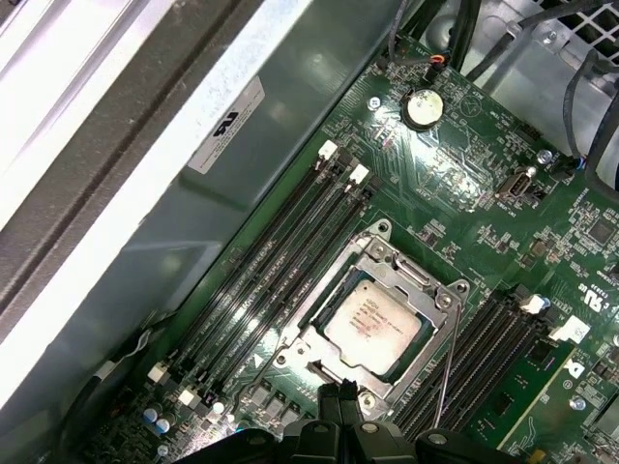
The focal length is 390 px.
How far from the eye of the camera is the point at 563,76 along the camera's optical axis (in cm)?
22.8

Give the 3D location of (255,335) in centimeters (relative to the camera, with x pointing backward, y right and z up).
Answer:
(-21.5, -2.9, -5.5)

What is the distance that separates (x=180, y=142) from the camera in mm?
68

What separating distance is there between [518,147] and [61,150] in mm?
223

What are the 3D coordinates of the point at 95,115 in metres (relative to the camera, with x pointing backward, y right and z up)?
(-0.066, -0.037, 0.021)

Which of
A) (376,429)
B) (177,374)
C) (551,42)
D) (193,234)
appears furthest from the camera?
(551,42)

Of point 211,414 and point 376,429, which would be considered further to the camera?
point 211,414

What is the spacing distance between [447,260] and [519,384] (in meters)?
0.073

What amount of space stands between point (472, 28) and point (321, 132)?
110 mm

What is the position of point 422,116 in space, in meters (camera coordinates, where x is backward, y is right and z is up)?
(-0.209, 0.063, 0.067)

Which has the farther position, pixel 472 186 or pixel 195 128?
pixel 472 186

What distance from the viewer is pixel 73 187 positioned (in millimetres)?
66

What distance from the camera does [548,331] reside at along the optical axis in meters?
0.204

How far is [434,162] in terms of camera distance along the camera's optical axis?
21.5 cm

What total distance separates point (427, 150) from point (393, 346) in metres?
0.111

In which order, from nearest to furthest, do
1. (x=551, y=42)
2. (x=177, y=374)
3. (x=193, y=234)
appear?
(x=193, y=234)
(x=177, y=374)
(x=551, y=42)

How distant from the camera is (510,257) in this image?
0.707 feet

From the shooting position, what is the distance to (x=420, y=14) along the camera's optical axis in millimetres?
230

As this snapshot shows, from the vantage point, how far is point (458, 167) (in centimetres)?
21.5

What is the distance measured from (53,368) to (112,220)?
85 millimetres

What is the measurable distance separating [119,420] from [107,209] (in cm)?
20.0

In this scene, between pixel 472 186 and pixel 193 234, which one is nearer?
pixel 193 234

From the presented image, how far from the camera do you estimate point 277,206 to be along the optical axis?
21.5 cm
